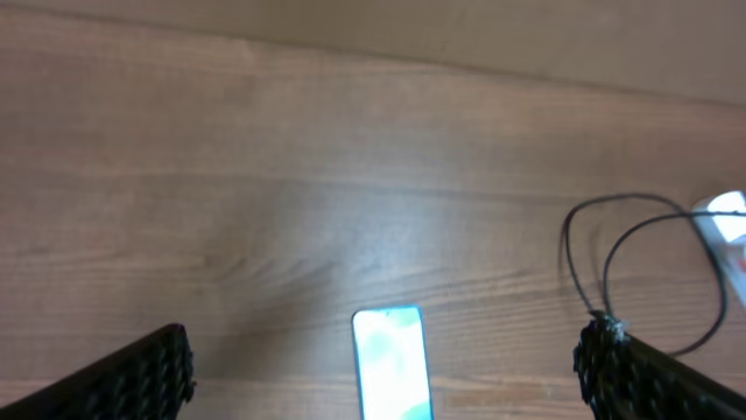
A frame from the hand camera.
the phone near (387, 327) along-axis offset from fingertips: 24 cm.
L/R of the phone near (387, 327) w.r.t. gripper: Right.
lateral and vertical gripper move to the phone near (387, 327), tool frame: 1 cm right, then 22 cm down.
